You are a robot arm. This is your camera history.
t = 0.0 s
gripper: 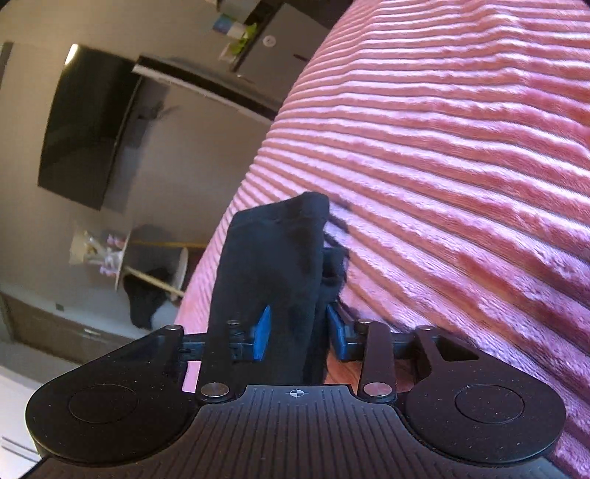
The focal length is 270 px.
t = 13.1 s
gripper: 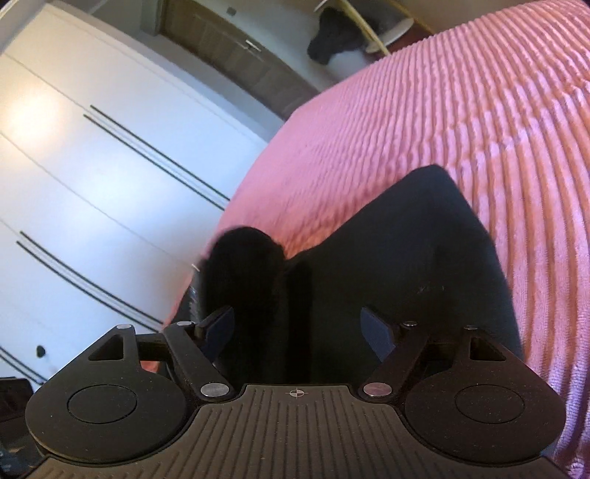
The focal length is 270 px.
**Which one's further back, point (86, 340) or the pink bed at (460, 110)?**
Point (86, 340)

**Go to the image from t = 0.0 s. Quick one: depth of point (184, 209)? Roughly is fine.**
1.8 m

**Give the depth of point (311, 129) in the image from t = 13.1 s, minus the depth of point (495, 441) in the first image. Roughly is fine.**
0.5 m

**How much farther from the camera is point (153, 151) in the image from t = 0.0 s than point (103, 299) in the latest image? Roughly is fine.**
0.2 m

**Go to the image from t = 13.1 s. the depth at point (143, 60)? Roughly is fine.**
1.3 m

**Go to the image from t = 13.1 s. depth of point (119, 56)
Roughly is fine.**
1.2 m

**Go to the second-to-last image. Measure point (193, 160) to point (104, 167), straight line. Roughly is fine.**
0.6 m

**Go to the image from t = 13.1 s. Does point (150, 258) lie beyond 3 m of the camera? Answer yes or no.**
No

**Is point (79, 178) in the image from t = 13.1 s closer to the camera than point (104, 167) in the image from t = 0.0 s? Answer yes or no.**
Yes

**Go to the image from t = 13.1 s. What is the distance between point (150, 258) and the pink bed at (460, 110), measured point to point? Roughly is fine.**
1.6 m

